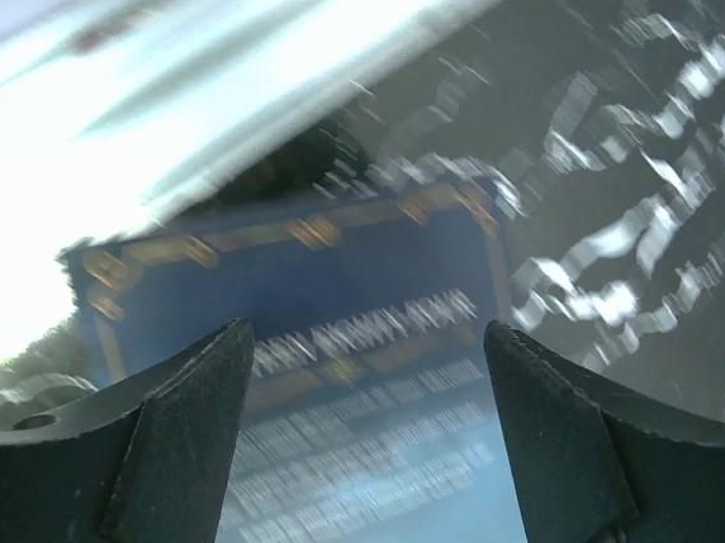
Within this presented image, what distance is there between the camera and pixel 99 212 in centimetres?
16.5

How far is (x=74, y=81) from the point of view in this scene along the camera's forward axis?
0.528ft

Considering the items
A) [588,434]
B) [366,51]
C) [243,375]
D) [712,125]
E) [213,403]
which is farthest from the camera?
[712,125]

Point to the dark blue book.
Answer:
[352, 305]

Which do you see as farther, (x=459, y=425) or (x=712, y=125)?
(x=712, y=125)

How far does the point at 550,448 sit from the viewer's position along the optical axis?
99mm

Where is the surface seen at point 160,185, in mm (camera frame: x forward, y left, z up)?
(169, 68, 29)

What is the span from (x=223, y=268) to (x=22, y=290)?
67 millimetres

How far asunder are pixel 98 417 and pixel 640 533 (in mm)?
83

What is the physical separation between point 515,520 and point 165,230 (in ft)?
0.54

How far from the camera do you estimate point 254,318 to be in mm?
157

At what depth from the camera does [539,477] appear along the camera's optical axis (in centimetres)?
10.6

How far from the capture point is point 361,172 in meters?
0.19

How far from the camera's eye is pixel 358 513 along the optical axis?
0.17m

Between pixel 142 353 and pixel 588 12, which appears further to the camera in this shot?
pixel 588 12

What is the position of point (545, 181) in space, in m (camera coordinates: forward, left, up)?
(0.206, -0.077, 0.038)

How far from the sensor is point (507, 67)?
198mm
